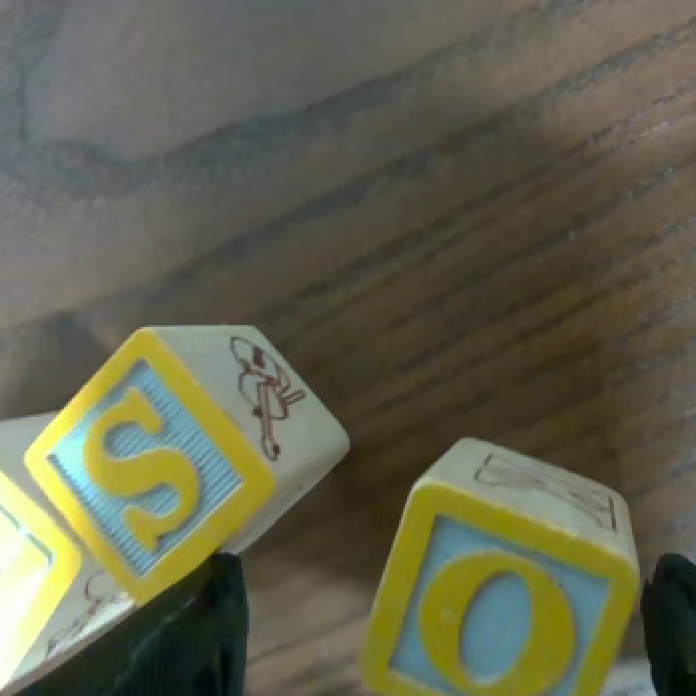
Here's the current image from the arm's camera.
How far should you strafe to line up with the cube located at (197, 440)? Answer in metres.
left 0.032
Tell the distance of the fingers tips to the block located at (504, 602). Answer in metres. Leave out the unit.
0.018
